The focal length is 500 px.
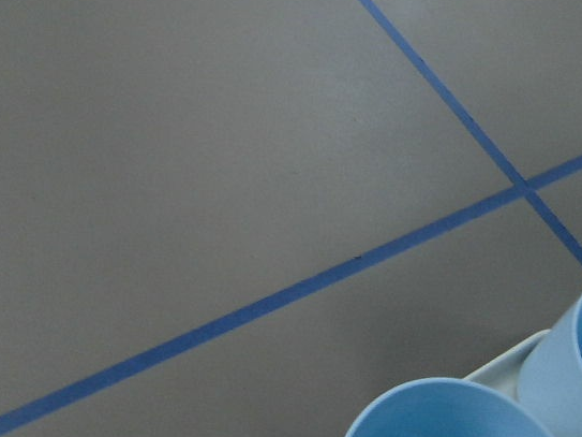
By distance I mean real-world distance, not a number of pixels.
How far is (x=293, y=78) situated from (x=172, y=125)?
9.5 centimetres

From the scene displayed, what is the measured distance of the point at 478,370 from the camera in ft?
0.858

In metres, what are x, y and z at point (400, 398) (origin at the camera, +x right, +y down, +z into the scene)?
(0.042, 0.069, 0.188)

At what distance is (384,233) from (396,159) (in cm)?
5.8

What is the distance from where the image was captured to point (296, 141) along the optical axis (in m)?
0.339

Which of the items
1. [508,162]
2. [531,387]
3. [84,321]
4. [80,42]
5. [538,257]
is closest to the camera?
[531,387]

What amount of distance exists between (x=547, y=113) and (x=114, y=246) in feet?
1.021

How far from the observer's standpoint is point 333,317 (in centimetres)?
27.6

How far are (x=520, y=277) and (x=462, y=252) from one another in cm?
3.6

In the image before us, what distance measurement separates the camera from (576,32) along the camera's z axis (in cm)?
40.5

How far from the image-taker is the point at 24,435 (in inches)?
9.53

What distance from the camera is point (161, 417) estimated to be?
24.8cm

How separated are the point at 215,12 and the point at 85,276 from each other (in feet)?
0.776

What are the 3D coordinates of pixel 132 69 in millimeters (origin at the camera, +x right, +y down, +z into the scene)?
(-116, -109, 368)

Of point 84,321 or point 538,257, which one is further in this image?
point 538,257

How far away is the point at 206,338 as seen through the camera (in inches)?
10.58

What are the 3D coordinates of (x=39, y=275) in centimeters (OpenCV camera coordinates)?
(-14.2, 3.2, 28.4)

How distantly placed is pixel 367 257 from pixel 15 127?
0.248 meters

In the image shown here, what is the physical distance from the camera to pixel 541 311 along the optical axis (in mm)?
281

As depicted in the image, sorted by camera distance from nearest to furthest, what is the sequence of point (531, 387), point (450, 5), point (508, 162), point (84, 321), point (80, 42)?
point (531, 387) → point (84, 321) → point (508, 162) → point (80, 42) → point (450, 5)

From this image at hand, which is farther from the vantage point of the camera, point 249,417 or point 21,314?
point 21,314

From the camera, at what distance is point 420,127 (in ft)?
1.145

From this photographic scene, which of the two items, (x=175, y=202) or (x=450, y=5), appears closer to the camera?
(x=175, y=202)
